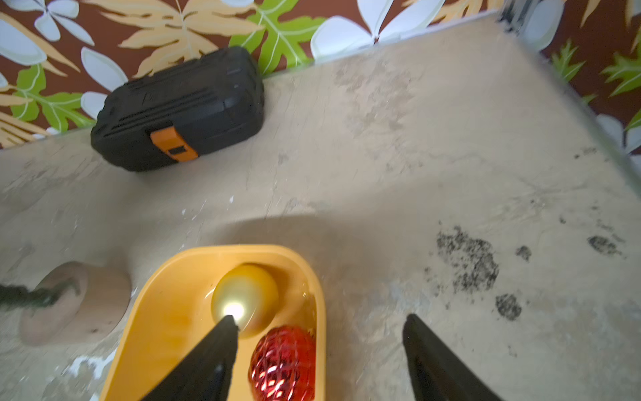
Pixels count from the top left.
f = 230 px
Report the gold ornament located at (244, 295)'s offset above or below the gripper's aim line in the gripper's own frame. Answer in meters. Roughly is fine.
0.06 meters down

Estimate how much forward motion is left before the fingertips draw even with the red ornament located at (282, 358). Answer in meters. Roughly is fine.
0.03 meters

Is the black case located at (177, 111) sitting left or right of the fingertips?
left

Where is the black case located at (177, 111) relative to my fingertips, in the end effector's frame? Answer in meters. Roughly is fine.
0.19 meters to the left, 0.05 meters up, 0.25 meters forward

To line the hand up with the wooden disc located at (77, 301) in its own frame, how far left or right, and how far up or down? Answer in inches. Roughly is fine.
9 inches to the left, 4 inches down

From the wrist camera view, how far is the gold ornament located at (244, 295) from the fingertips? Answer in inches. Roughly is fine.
4 inches

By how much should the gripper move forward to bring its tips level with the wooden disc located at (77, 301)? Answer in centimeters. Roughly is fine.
9 centimeters

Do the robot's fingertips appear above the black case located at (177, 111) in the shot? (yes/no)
no

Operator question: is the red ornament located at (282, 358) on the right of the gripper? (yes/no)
no

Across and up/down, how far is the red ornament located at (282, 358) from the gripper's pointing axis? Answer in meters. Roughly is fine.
0.03 meters to the left, 0.08 meters down

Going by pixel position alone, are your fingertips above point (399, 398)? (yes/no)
yes

